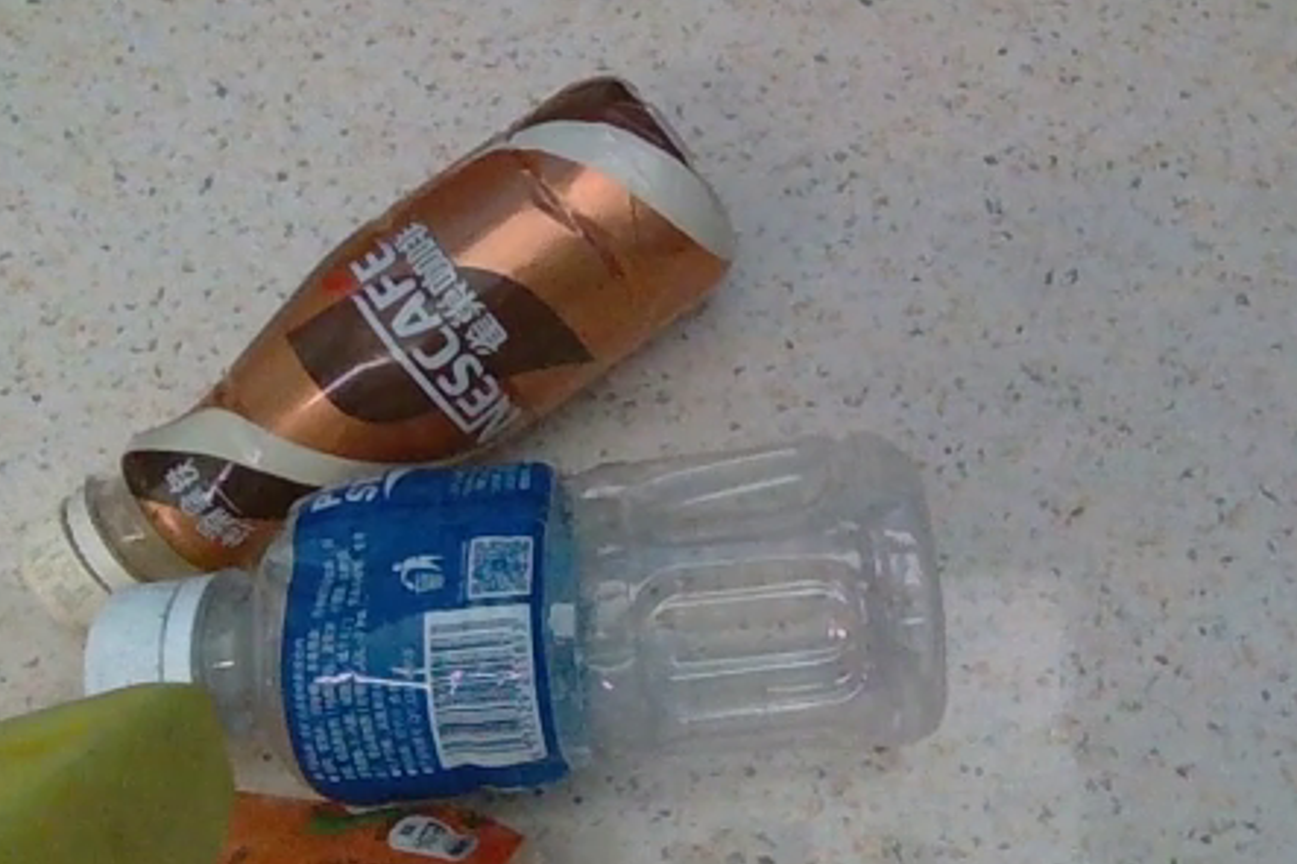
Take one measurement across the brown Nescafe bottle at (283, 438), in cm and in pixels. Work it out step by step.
Real span ≈ 16.1 cm
Endpoints: (48, 603), (687, 157)
Span in the image = √((687 - 48)² + (603 - 157)²) = 779 px
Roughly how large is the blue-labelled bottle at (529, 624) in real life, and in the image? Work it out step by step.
Real span ≈ 15.9 cm
Endpoints: (87, 659), (939, 593)
Span in the image = √((939 - 87)² + (659 - 593)²) = 855 px
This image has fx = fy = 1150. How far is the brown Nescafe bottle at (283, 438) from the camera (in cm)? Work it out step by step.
Depth = focal length · real span / span in the image = 1150 · 16.1 / 779 = 23.8 cm
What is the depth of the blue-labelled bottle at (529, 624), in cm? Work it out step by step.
Depth = focal length · real span / span in the image = 1150 · 15.9 / 855 = 21.4 cm
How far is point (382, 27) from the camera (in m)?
0.339
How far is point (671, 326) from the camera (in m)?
0.297
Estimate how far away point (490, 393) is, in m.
0.244
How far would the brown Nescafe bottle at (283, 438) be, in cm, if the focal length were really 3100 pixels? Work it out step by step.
Depth = focal length · real span / span in the image = 3100 · 16.1 / 779 = 64.1 cm
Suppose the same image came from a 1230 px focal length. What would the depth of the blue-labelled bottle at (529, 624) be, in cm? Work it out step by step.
Depth = focal length · real span / span in the image = 1230 · 15.9 / 855 = 22.9 cm
